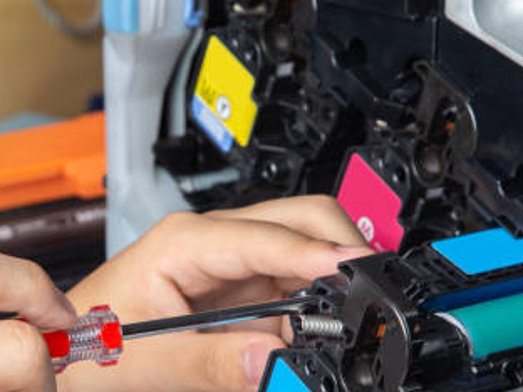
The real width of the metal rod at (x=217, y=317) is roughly 0.4 cm.
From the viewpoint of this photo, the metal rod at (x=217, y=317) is 55.8 cm away.
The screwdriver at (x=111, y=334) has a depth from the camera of 55.5 cm.
